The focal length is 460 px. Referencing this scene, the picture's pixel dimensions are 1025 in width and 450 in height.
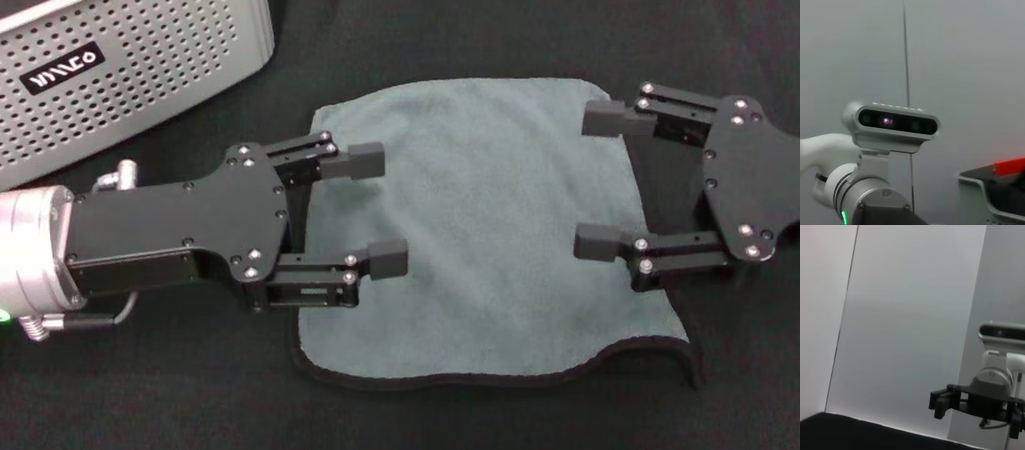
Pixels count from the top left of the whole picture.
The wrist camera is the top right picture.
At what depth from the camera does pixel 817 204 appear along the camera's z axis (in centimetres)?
73.5

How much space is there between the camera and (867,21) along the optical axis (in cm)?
73.4

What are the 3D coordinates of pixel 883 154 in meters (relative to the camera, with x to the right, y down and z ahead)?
(-0.030, 0.044, 0.478)

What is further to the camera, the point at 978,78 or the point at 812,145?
the point at 978,78

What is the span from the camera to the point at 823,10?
0.72 meters

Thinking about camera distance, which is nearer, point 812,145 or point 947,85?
point 812,145

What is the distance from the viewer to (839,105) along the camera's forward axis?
73.5 centimetres

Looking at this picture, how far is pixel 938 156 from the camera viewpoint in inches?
30.11

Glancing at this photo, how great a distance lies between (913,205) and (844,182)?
1.029 feet

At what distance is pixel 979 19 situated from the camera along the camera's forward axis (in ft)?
2.52

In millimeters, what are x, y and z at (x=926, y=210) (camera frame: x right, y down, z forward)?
(23, 163, 765)

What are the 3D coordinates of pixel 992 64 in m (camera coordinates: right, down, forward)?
(0.136, -0.081, 0.777)

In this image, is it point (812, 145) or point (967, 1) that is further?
point (967, 1)

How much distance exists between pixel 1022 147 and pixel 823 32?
38.7 cm

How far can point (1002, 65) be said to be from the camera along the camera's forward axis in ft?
2.56

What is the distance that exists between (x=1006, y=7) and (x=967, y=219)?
14.67 inches

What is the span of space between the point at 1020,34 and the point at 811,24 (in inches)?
13.83

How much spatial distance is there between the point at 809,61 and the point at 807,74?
0.81 inches

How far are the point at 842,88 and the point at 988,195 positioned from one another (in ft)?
0.97

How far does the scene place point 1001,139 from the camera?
78.6 cm

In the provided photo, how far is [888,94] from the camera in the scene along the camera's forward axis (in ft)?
2.45
